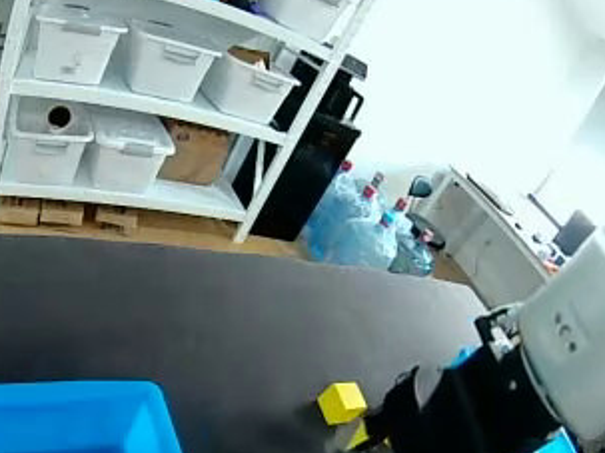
Operator: Find the distance between the spot at pixel 12,128 and the camera. Reply in plain English.
Robot: Relative to the camera, the spot at pixel 12,128 sits at a depth of 114.9 centimetres.
Operator: Depth check: is the spot at pixel 548,432 in front of the spot at pixel 254,180 from the camera's point of view? (Y/N)
Robot: Y.
Operator: From this vantage point, how far off is the spot at pixel 48,446? Reply in plain English.
Robot: The estimated depth of the spot at pixel 48,446 from the camera is 20.2 centimetres.
Operator: Distance from the spot at pixel 48,446 to the spot at pixel 12,128? Reply in plain English.
Robot: Measured point to point, the spot at pixel 12,128 and the spot at pixel 48,446 are 132.6 centimetres apart.
